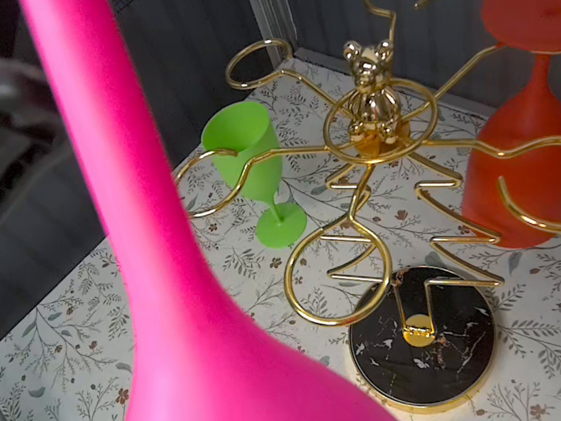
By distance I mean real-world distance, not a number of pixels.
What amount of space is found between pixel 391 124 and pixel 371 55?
3.6 cm

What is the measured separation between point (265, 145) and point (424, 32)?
0.33 metres

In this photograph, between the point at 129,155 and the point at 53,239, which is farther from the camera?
the point at 53,239

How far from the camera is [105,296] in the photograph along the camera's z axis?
67.3cm

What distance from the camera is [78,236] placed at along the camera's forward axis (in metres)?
0.79

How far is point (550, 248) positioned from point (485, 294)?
90 millimetres

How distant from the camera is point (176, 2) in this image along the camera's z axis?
2.535ft

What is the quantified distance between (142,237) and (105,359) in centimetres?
61.5

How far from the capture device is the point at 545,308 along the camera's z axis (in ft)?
1.49

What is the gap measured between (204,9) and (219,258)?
40.7 centimetres

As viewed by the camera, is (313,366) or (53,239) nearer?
(313,366)

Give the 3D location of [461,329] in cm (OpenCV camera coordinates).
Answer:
(18.8, 11.7, 45.0)

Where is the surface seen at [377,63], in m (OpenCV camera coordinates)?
(0.051, -0.069, 0.245)

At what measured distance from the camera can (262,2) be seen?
86.8 centimetres

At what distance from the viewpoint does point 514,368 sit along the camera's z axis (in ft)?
1.40

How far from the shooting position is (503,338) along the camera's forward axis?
450 millimetres

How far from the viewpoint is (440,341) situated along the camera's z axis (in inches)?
17.74

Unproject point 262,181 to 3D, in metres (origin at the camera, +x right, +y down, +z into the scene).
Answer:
(-0.019, -0.028, 0.544)

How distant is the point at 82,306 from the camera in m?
0.68
